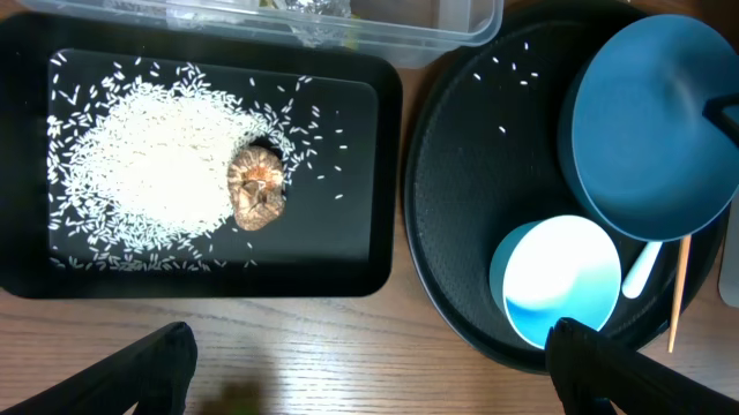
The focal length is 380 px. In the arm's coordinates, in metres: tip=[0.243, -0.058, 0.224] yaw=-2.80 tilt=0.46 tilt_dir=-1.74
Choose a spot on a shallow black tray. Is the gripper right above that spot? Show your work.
Shallow black tray: pixel (321, 253)
Going straight down, the gripper lands at: (307, 231)
Gap right in the image ≈ 0.011 m
Gap up in the image ≈ -0.019 m
Image right, in the arm's axes = (cos(yaw), sin(yaw)) = (cos(-2.80), sin(-2.80)) = (-0.942, -0.335)
Image up, in the arm's axes = (-sin(yaw), cos(yaw)) = (0.335, -0.942)
Move = gap right * image right + gap up * image up = 0.011 * (-0.942, -0.335) + (-0.019) * (0.335, -0.942) = (-0.017, 0.014) m
Goal = tip + move = (0.243, -0.058) + (-0.017, 0.014) = (0.226, -0.044) m
Length of the move = sqrt((-0.017)^2 + 0.014^2) = 0.022 m
Lined up (within 0.02 m)? 0.022 >= 0.02, so no
